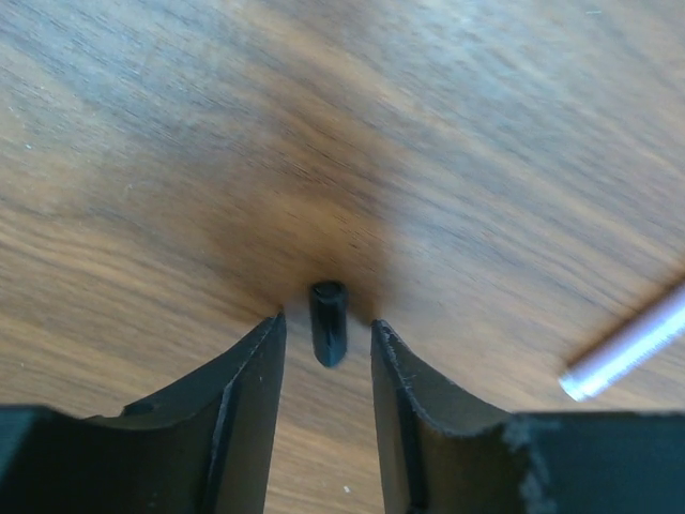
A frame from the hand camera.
For the black pen cap @ x=329, y=313, the width is 1.2 centimetres.
Of the desk @ x=482, y=129 and the lilac pen @ x=626, y=354, the more distant from the viewpoint is the lilac pen.
Relative to the camera, the black pen cap @ x=329, y=313 sits at a depth of 14.0 centimetres.
